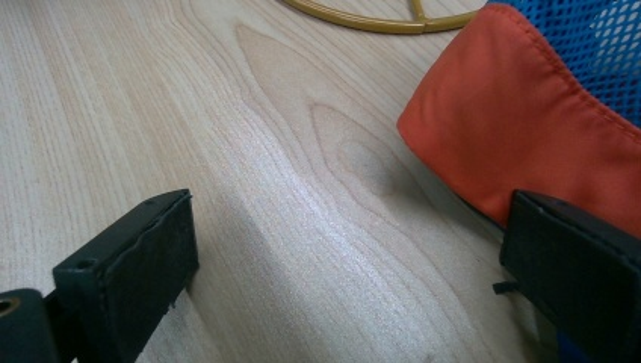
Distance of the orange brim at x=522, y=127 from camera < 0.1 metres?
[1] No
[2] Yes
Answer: [2] Yes
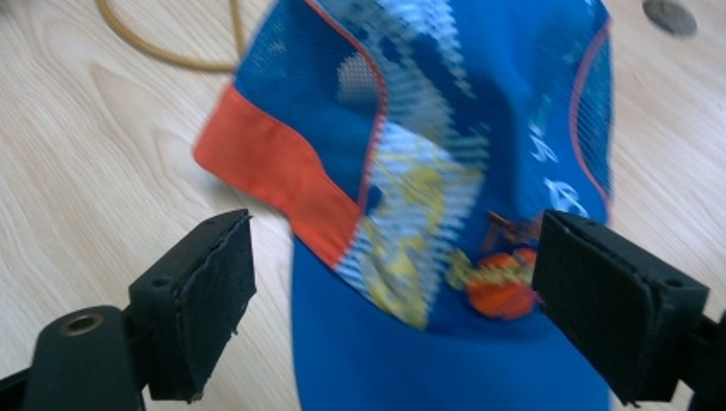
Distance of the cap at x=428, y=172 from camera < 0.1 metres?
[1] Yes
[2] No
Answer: [2] No
